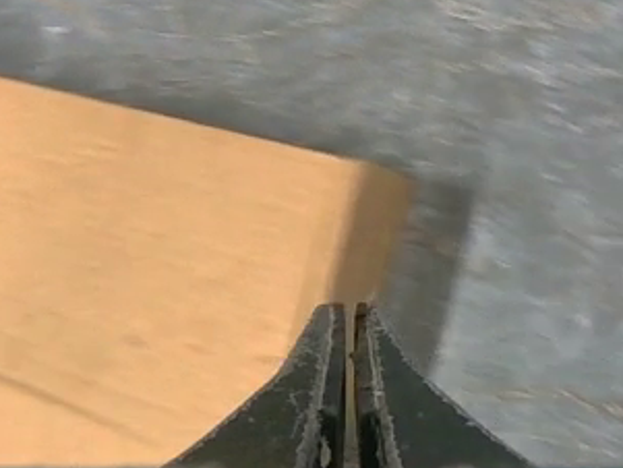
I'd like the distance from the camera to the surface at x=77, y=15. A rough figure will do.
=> approximately 32cm
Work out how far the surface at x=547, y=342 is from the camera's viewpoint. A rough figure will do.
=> approximately 24cm
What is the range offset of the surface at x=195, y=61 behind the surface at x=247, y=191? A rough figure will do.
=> approximately 7cm
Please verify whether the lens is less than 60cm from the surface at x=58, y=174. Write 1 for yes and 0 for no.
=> 1
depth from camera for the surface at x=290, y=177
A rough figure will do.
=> approximately 22cm
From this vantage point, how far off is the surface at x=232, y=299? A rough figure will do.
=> approximately 22cm
